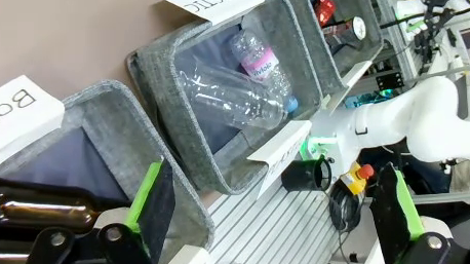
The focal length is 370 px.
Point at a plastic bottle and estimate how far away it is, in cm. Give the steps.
Pixel: (260, 63)
Endpoints: (239, 33), (295, 109)
Span in pixels = sqrt((295 - 239)^2 + (109 - 33)^2) = 94 px
Real span: about 17.0 cm
Depth = focal length * real span / span in pixels = 370 * 17.0 / 94 = 66.9 cm
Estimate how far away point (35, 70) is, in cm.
39.5
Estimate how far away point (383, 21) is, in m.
1.877
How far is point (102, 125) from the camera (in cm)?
43.1
